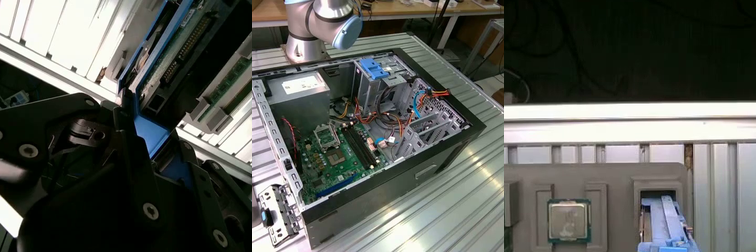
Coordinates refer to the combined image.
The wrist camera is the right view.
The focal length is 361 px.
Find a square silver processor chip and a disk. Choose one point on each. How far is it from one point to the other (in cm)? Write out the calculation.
Square silver processor chip: at (568, 220), depth ≈ 30.4 cm
Disk: at (668, 226), depth ≈ 18.5 cm
Gap across the image ≈ 8.1 cm
Depth gap = 30.4 − 18.5 = 11.9 cm
Total distance = √(gap across the image² + depth gap²) = √(8.1² + 11.9²) = 14.4 cm
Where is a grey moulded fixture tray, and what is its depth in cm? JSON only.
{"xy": [618, 178], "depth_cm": 31.7}
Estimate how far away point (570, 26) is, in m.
1.142
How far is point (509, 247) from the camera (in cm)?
30.7
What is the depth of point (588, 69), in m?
1.146
